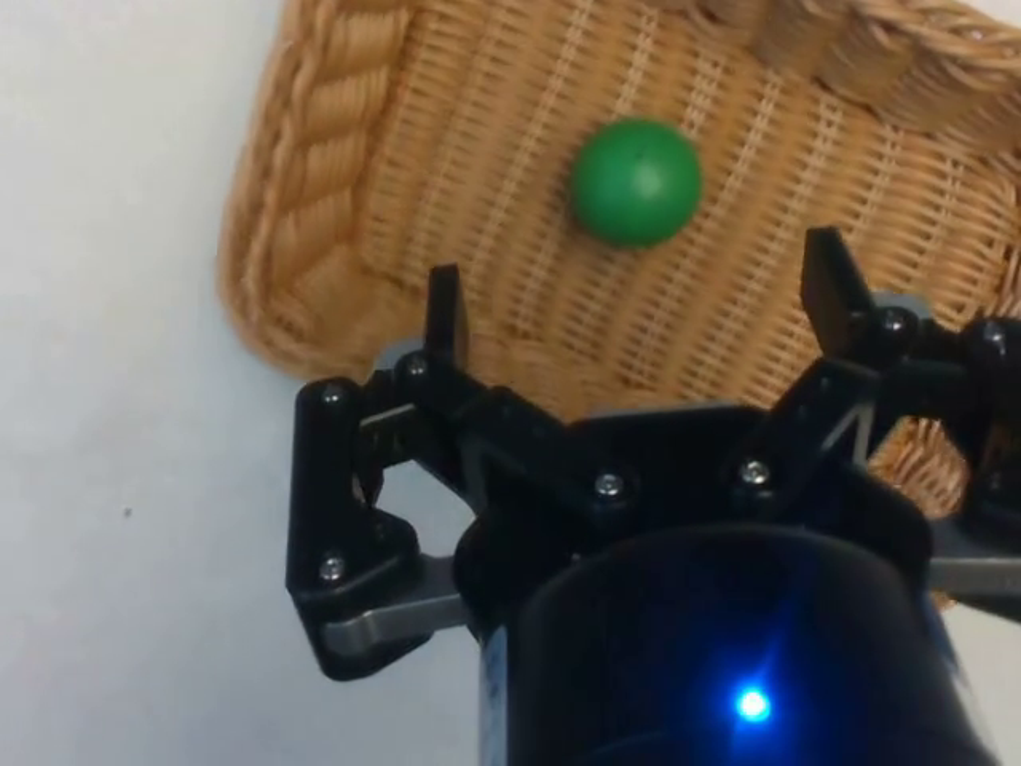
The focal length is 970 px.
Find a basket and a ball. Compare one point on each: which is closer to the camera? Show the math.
Basket: pixel (420, 128), depth ≈ 35.0 cm
Ball: pixel (635, 174), depth ≈ 31.7 cm
Depths: 31.7 < 35.0
Answer: ball
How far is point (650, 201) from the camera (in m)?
0.320
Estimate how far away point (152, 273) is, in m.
0.378
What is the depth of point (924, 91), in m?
0.329
